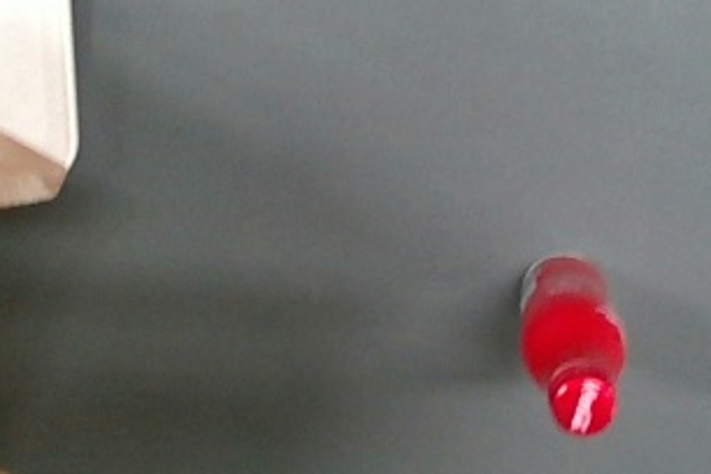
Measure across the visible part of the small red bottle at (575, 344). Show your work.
True span ~ 4.8 cm
Edge pixels: (527, 361), (621, 329)
Span in the image = sqrt((621 - 527)**2 + (361 - 329)**2) = 99 px
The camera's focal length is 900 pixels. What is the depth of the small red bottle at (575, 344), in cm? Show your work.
Distance from the camera = focal length * true span / span in the image = 900 * 4.8 / 99 = 43.6 cm
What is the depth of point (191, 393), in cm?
59.0
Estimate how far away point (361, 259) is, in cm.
56.3
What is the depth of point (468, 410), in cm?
58.2
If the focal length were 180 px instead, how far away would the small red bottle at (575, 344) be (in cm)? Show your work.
Distance from the camera = focal length * true span / span in the image = 180 * 4.8 / 99 = 8.7 cm
